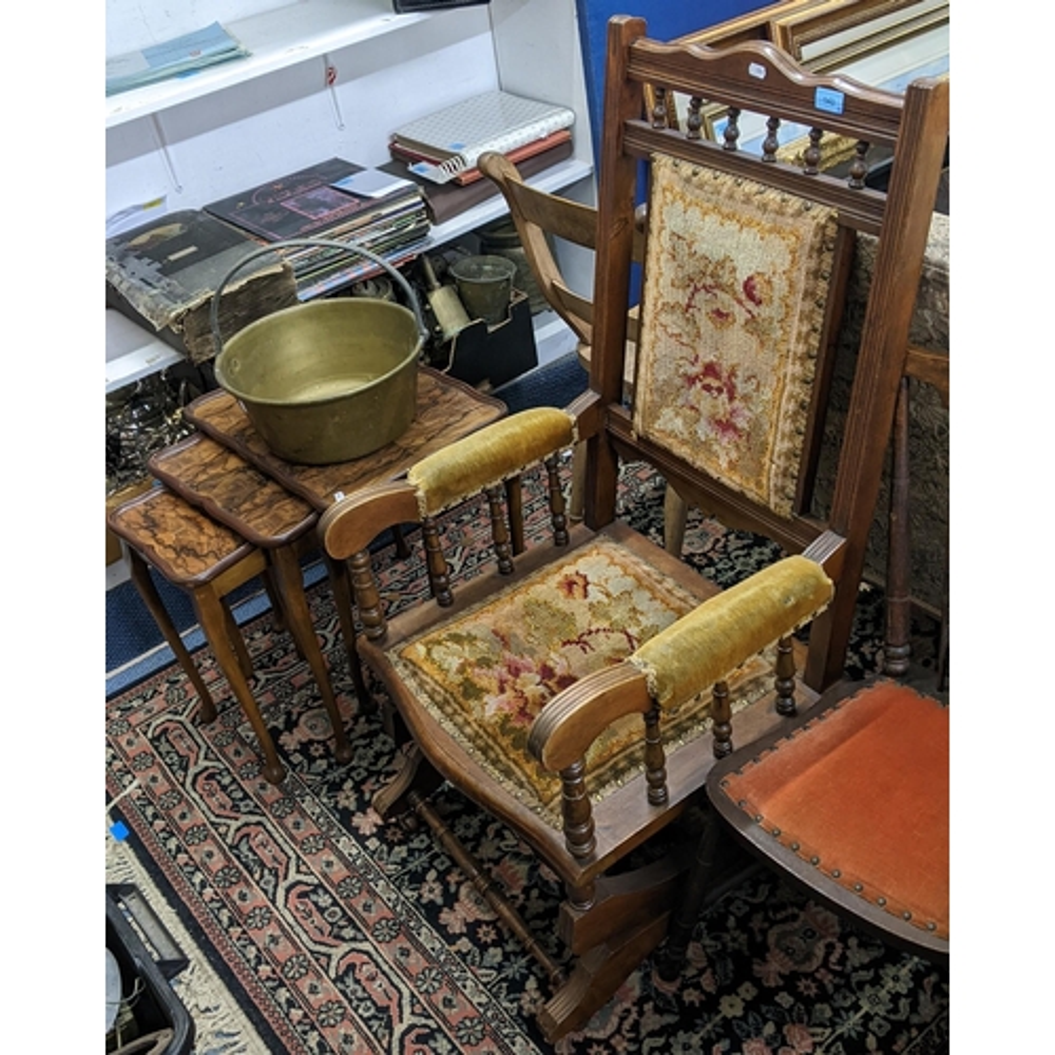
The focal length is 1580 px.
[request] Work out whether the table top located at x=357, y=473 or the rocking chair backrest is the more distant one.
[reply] The table top
